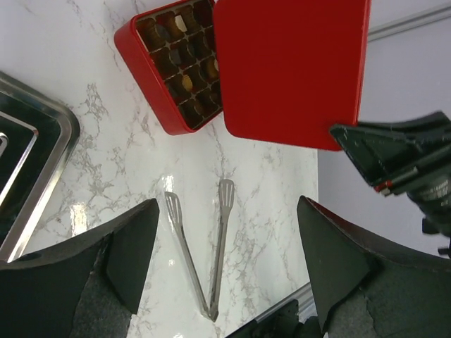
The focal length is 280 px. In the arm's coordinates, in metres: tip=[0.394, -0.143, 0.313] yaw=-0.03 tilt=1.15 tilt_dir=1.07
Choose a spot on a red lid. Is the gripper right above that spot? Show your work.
Red lid: at (292, 54)
Spot straight below the gripper: (68, 196)
Error right in the image ≈ 0.160 m
Error up in the image ≈ 0.160 m
Image right, in the arm's axes = (cos(yaw), sin(yaw)) = (cos(-0.03), sin(-0.03)) = (1.000, -0.030)
Image up, in the arm's axes = (-sin(yaw), cos(yaw)) = (0.030, 1.000)
Move = error right × image right + error up × image up = 0.160 × (1.000, -0.030) + 0.160 × (0.030, 1.000) = (0.165, 0.155) m
Goal = tip + move = (0.394, -0.143) + (0.165, 0.155) = (0.559, 0.012) m
Distance to move = √(0.165² + 0.155²) = 0.226 m
Lined up (within 0.02 m)? 0.226 ≥ 0.02, so no
